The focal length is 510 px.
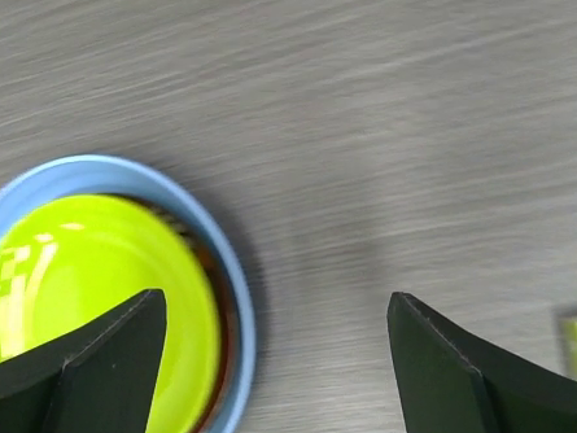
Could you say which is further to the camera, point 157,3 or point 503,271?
point 157,3

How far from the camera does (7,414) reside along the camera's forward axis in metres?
0.07

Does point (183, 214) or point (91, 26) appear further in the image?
point (91, 26)

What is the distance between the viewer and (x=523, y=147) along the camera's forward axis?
0.26 meters

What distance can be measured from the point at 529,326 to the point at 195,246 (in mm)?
171

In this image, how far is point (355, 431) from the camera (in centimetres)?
26.2

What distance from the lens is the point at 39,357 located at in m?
0.09

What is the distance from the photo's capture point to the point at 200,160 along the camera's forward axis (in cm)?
29.7

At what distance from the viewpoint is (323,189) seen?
27.8 centimetres

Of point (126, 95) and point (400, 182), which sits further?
point (126, 95)

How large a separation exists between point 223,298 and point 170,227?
45mm

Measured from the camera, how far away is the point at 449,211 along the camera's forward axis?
10.28 inches

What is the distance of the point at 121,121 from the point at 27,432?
0.27m

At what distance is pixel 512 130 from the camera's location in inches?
10.13

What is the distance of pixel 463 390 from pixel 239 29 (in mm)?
258

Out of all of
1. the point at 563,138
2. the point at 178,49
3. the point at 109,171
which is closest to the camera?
the point at 563,138

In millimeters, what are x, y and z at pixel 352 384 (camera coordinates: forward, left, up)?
(265, -34, -89)

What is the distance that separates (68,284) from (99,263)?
0.080 ft

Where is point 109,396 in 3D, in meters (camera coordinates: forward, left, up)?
(0.101, 0.037, -0.037)

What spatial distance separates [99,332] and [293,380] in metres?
0.18

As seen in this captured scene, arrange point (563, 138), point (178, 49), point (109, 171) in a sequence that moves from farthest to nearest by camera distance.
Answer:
point (178, 49) → point (109, 171) → point (563, 138)

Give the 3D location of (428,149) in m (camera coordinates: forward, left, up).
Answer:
(0.266, -0.073, 0.034)

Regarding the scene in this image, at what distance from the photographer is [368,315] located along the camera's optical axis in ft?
0.87
